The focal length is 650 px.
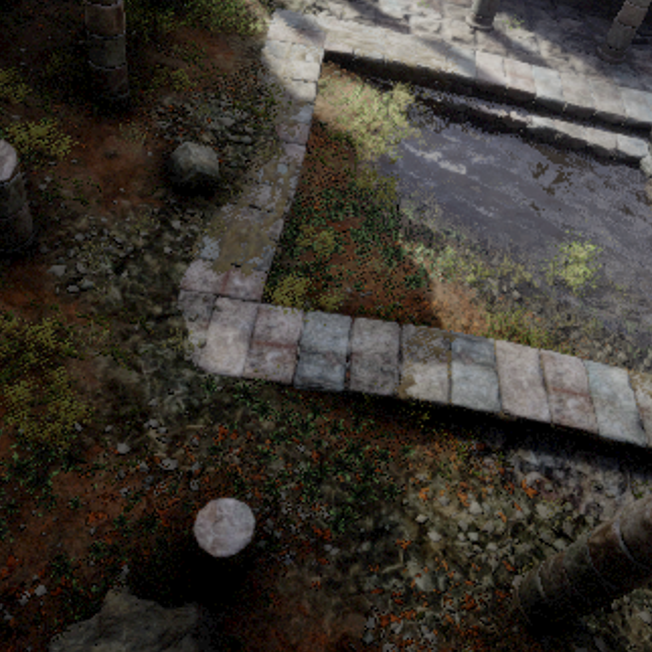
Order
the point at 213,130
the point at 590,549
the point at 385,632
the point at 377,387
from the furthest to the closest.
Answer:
the point at 213,130
the point at 377,387
the point at 385,632
the point at 590,549

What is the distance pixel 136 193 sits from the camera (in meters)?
9.79

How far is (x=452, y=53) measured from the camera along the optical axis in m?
14.1

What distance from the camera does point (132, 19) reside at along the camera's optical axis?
37.5 feet

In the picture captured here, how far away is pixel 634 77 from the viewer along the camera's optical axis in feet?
50.8

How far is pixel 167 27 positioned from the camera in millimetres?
11982

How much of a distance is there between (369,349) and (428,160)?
5.38 meters

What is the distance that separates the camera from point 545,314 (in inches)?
411

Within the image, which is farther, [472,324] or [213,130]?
[213,130]

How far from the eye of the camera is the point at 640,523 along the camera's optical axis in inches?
202

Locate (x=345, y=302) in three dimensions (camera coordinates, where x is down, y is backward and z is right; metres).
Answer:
(-0.37, -9.71, 0.30)

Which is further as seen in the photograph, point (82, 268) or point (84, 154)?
point (84, 154)

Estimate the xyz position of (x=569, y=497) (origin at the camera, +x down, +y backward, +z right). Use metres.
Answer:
(2.15, -8.28, 3.10)

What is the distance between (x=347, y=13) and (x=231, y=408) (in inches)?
438

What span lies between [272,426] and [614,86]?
11810mm

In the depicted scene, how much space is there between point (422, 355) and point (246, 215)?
3.57 metres

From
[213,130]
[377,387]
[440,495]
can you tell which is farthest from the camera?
[213,130]

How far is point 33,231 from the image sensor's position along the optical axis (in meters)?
8.50

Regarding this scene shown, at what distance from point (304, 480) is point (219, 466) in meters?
0.99

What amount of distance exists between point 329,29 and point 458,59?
9.67 ft

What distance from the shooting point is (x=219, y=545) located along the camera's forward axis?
604 cm

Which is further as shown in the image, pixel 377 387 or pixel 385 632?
pixel 377 387

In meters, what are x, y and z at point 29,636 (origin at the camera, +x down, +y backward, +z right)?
(2.80, -6.22, -2.68)
